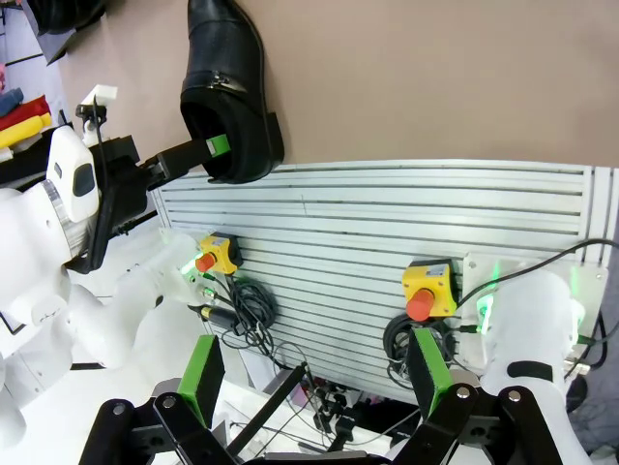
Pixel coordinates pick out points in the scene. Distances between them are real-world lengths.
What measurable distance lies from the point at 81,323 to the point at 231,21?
64.4 cm

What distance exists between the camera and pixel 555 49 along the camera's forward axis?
22.9 cm

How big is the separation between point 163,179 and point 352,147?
21.8cm

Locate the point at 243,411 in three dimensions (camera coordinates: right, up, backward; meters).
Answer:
(-0.218, -0.568, -1.058)

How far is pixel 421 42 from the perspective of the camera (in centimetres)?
29.7

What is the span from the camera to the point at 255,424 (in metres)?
0.555

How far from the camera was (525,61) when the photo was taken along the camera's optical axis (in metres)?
0.251

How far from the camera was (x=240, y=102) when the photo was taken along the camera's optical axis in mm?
375

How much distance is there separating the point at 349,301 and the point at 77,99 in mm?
816

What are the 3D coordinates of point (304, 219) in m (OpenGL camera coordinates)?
(-0.009, 0.039, -0.678)

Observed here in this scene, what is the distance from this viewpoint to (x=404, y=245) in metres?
0.582

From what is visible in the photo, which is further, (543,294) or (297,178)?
(297,178)

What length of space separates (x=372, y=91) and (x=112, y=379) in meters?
1.095

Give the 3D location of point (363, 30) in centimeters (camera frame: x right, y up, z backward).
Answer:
(5.7, 21.8, -32.1)

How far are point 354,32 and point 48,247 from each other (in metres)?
0.381

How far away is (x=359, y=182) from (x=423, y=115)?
242mm

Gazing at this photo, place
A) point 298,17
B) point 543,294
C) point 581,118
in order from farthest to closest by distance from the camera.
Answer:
1. point 543,294
2. point 298,17
3. point 581,118

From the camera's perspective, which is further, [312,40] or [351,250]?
[351,250]

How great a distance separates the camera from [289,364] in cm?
95.2

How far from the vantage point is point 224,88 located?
0.363 meters

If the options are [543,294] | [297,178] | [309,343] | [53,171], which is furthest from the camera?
[309,343]

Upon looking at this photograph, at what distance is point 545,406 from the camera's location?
0.884ft

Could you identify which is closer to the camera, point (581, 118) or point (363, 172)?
point (581, 118)
